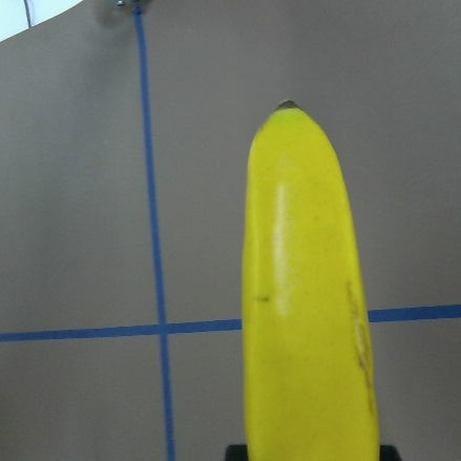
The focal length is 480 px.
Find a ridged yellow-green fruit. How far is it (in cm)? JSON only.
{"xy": [307, 346], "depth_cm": 14.1}
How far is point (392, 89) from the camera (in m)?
0.42
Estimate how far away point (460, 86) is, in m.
0.39
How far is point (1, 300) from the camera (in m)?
0.61
